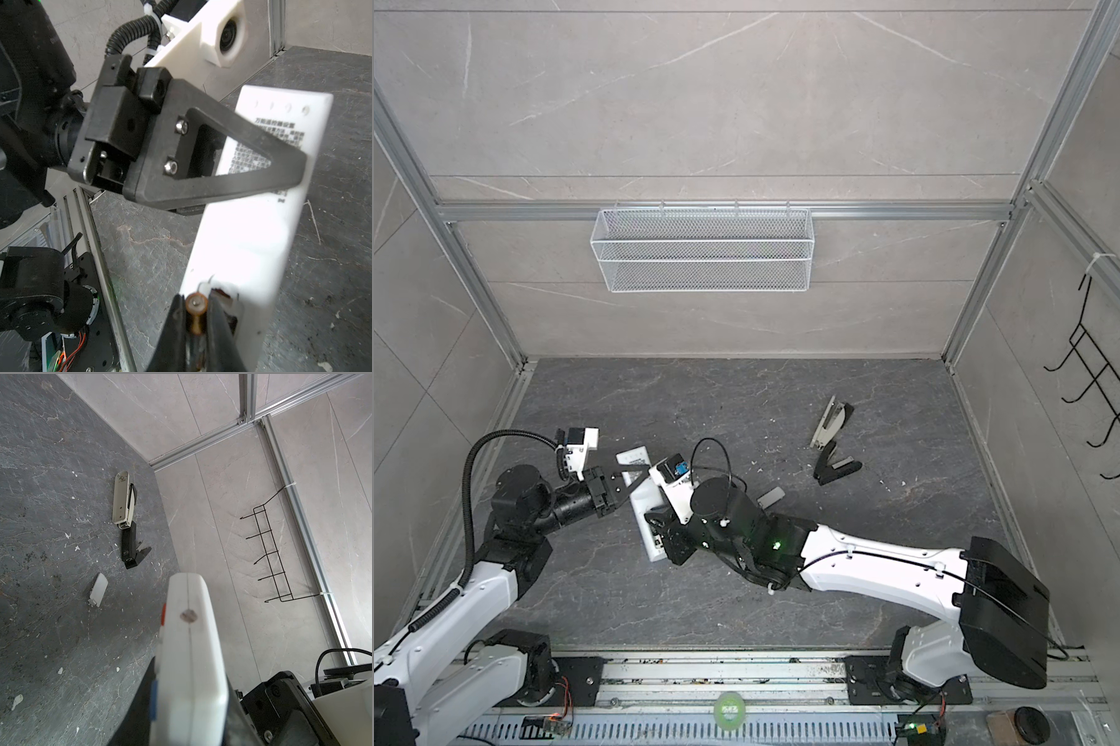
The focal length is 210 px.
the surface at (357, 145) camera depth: 0.338 metres
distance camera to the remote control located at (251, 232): 0.104 metres
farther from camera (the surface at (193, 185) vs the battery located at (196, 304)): The surface at (193, 185)
